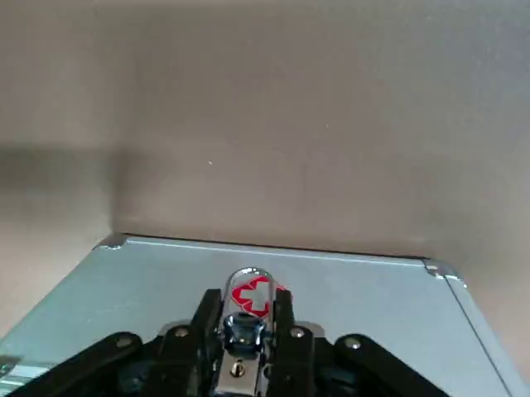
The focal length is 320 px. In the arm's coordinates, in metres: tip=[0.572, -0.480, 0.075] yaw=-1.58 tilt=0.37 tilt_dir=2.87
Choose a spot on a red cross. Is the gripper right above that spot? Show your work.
Red cross: pixel (252, 294)
Going straight down, the gripper lands at: (250, 303)
Error right in the picture ~ 0.000 m
Error up in the picture ~ -0.001 m
Picture right, in the arm's axes = (cos(yaw), sin(yaw)) = (cos(-1.58), sin(-1.58)) = (-0.009, -1.000)
Picture up, in the arm's axes = (-sin(yaw), cos(yaw)) = (1.000, -0.009)
Move = error right * picture right + error up * picture up = 0.000 * (-0.009, -1.000) + (-0.001) * (1.000, -0.009) = (-0.001, 0.000) m
Goal = tip + move = (0.572, -0.480) + (-0.001, 0.000) = (0.571, -0.480) m
Length of the move = sqrt((-0.001)**2 + 0.000**2) = 0.001 m
Lined up (within 0.02 m)? 0.001 < 0.02, so yes
